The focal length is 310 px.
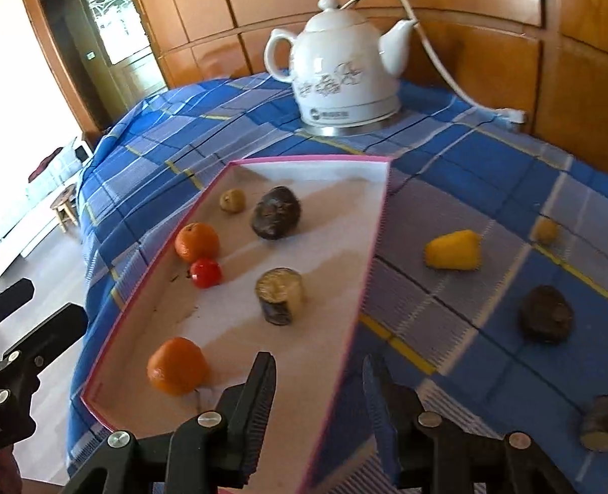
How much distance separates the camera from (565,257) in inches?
7.91

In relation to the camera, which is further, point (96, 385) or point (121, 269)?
point (121, 269)

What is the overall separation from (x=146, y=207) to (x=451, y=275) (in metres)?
0.36

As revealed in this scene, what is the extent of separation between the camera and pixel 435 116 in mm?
401

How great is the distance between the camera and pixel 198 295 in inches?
10.05

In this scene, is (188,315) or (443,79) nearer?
(188,315)

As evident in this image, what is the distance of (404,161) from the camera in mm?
323

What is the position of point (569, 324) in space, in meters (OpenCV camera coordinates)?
(0.181, 0.048, 0.148)

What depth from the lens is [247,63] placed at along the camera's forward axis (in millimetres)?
792

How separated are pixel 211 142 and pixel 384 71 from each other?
0.28 metres

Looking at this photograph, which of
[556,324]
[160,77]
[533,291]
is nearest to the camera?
[556,324]

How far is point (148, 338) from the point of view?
236mm

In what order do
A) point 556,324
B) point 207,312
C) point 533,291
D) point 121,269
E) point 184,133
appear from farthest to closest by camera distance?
point 184,133 > point 121,269 > point 207,312 > point 533,291 > point 556,324

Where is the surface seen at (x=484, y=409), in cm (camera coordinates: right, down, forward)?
(11.1, 9.8, 14.7)

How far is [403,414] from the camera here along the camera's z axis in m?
0.07

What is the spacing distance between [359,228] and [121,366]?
0.24m

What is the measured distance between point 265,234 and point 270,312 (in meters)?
0.08

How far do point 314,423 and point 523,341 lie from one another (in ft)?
0.51

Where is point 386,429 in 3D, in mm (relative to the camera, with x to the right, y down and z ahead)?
(23, 50, 72)

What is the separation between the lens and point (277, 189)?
0.27m

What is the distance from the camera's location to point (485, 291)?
20.2 centimetres

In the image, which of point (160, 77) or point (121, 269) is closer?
point (121, 269)

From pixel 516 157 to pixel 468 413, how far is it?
0.30 meters
